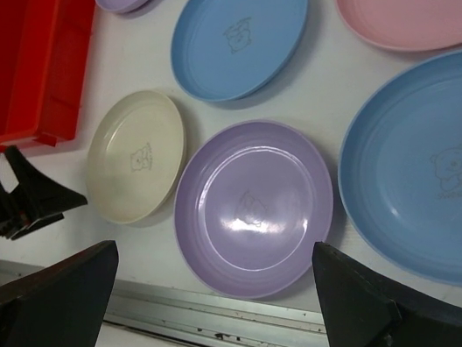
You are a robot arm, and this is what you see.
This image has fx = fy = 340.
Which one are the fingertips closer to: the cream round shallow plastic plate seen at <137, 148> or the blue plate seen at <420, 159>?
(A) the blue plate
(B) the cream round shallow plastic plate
A
